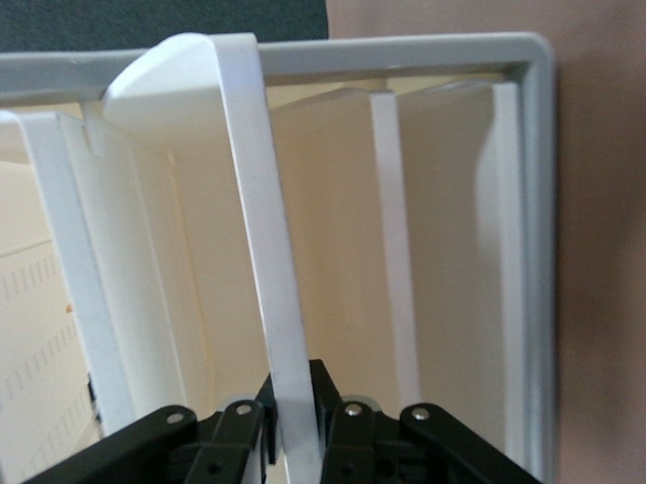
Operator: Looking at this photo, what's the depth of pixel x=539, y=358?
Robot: 21.9 centimetres.
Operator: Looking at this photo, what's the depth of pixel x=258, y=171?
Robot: 11.7 centimetres.
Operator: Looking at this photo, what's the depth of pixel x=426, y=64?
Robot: 17.4 centimetres.
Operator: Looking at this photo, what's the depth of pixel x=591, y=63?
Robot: 17.3 centimetres.
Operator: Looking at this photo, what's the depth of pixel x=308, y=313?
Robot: 29.0 centimetres.
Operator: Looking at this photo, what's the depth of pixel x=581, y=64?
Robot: 17.8 centimetres.
